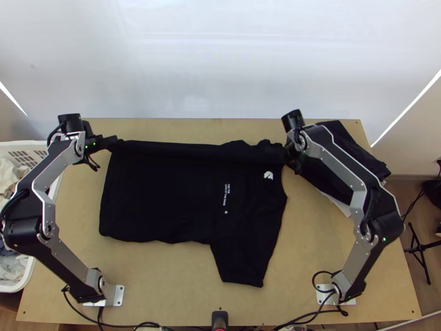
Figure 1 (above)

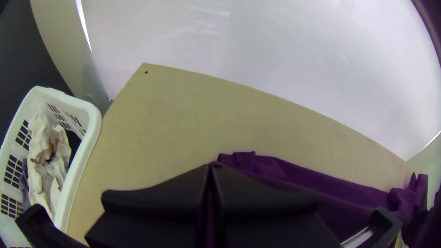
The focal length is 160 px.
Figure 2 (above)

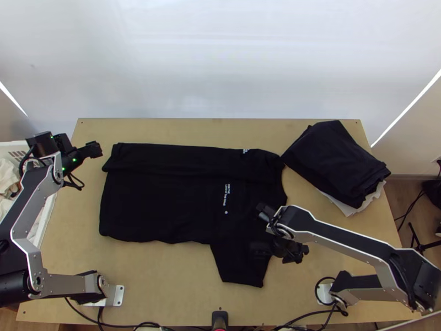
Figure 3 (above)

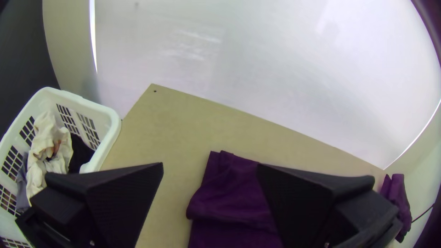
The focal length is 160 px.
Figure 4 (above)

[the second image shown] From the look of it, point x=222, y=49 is 34.8 cm from the camera.
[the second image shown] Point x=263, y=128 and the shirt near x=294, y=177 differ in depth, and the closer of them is the shirt near x=294, y=177.
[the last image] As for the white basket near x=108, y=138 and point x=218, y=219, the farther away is the white basket near x=108, y=138.
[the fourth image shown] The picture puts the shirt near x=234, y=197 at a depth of 22.5 cm.
